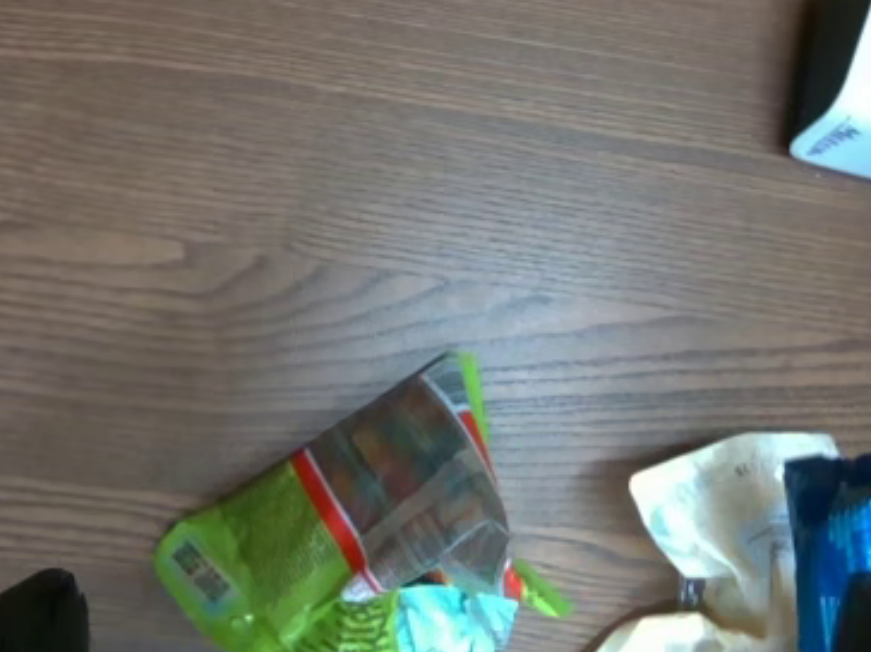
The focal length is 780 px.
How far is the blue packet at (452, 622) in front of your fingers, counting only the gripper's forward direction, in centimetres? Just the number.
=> 18
